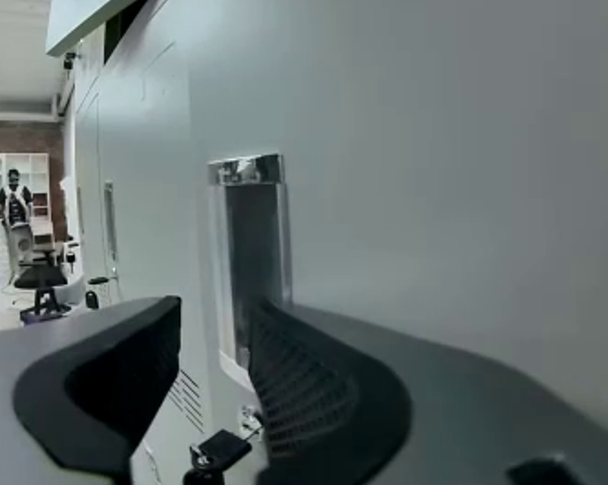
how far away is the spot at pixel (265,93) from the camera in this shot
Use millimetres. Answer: Maybe 105 millimetres.
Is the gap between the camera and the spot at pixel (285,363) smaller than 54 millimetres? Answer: No
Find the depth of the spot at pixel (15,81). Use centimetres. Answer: Somewhere near 191.9 centimetres.
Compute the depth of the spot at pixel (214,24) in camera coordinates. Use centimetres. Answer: Approximately 11.6 centimetres.
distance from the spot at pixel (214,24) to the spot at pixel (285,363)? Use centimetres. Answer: I'd say 16.6 centimetres.
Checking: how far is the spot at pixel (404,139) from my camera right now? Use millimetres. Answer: Maybe 76 millimetres.
